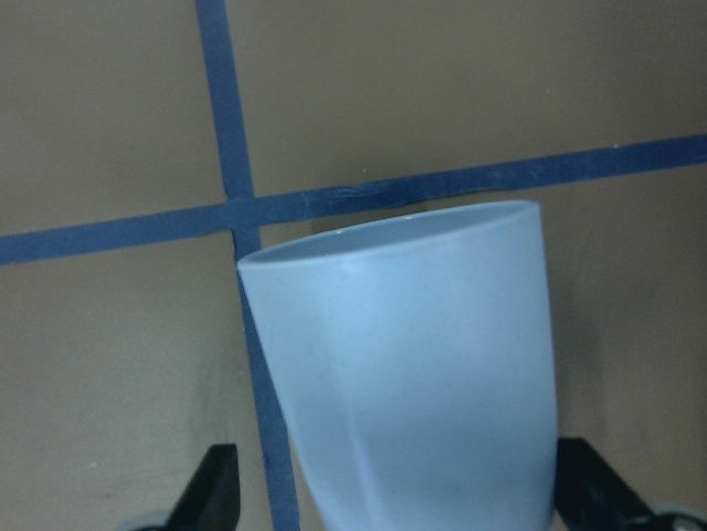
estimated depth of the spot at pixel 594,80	0.17m
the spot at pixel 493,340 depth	0.13m
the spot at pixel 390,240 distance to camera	0.17m
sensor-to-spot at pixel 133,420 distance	0.18m
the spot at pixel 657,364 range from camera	0.18m
